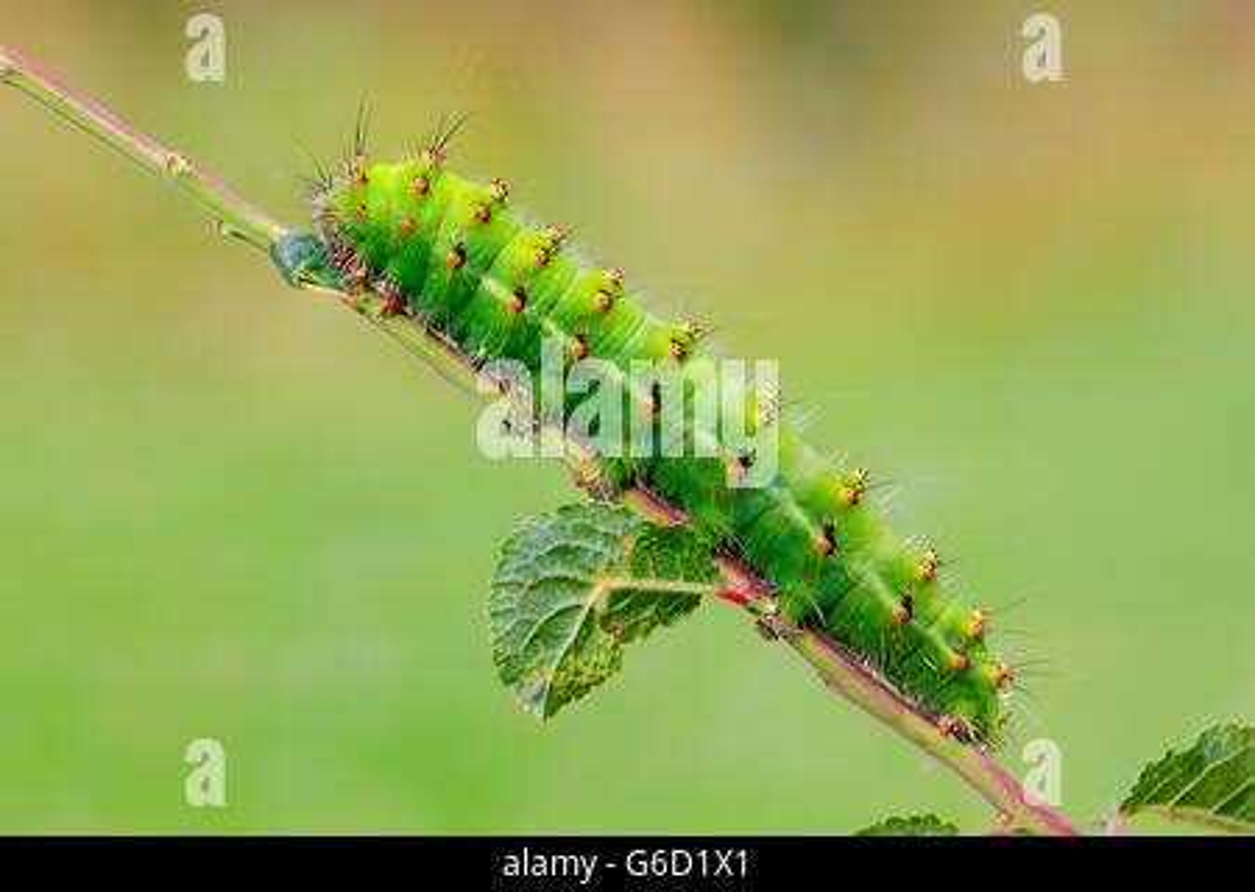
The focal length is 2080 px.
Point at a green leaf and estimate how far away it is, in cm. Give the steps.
Location: (587, 597)
Edges: (497, 664), (684, 528)
Span in the image = sqrt((684 - 497)^2 + (664 - 528)^2) = 231 px
Actual span ≈ 1.6 cm
Distance from the camera = focal length * actual span / span in the image = 2080 * 1.6 / 231 = 14.4 cm
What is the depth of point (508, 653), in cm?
14.3
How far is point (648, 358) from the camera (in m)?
0.19
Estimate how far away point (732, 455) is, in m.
0.19
